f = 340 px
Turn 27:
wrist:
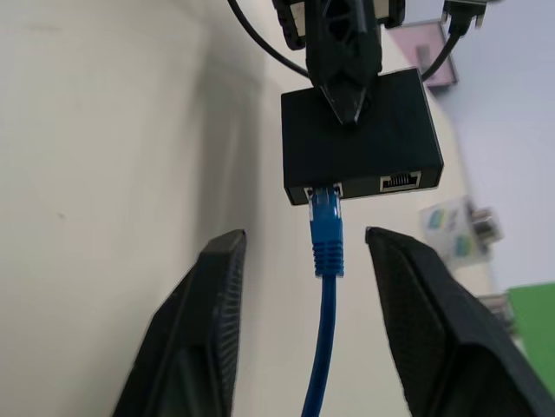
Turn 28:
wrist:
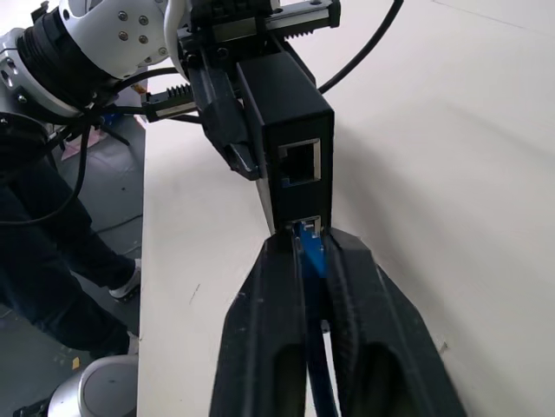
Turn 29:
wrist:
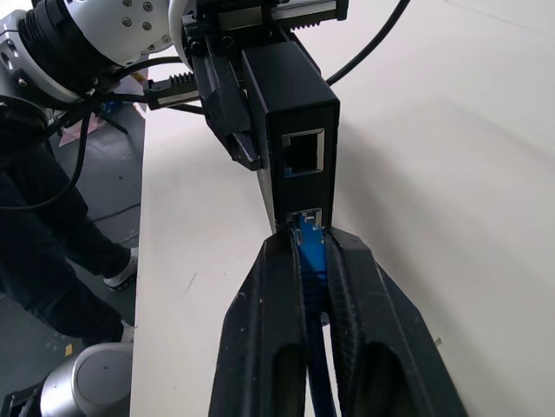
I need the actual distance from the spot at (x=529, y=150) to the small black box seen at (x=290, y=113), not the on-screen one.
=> Roughly 21.0 cm.
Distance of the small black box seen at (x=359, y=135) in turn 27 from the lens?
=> Approximately 13.2 cm.
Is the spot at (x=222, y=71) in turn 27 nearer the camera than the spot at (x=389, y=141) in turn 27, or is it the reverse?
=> the spot at (x=389, y=141) in turn 27
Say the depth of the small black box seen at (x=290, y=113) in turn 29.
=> Around 8.2 cm.
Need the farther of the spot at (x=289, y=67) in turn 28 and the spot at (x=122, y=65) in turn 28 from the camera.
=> The spot at (x=122, y=65) in turn 28 is farther.
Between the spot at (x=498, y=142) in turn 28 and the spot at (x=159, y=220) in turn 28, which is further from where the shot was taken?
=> The more distant is the spot at (x=159, y=220) in turn 28.
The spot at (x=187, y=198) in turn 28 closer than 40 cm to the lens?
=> Yes
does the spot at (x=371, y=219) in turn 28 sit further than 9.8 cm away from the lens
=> Yes
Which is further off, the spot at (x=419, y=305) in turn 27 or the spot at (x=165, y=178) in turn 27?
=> The spot at (x=165, y=178) in turn 27 is further away.
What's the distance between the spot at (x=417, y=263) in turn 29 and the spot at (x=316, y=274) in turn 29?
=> They're about 13.2 cm apart.
